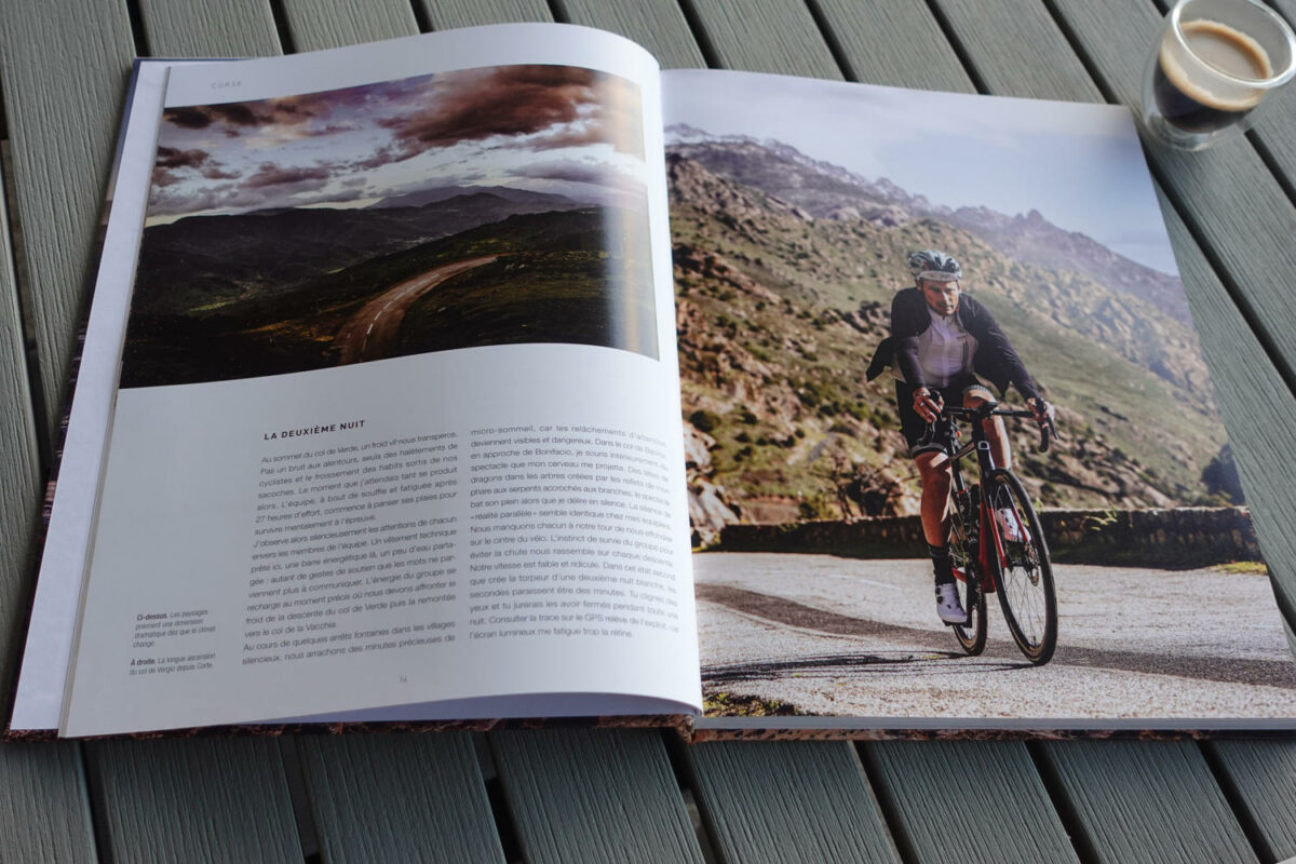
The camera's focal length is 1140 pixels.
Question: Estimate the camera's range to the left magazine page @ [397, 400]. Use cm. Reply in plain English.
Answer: The left magazine page @ [397, 400] is at a depth of 41.9 centimetres.

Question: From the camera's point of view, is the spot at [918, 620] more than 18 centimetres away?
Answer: Yes

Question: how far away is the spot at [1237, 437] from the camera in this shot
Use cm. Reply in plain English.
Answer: The spot at [1237, 437] sits 46.4 centimetres from the camera.

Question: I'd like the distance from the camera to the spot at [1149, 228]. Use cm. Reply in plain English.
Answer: The camera is separated from the spot at [1149, 228] by 50.2 centimetres.

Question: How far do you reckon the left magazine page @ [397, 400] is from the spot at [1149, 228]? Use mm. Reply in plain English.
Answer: The estimated distance from the spot at [1149, 228] to the left magazine page @ [397, 400] is 333 millimetres.

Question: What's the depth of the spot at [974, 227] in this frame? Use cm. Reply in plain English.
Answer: The z-distance from the camera to the spot at [974, 227] is 49.4 centimetres.

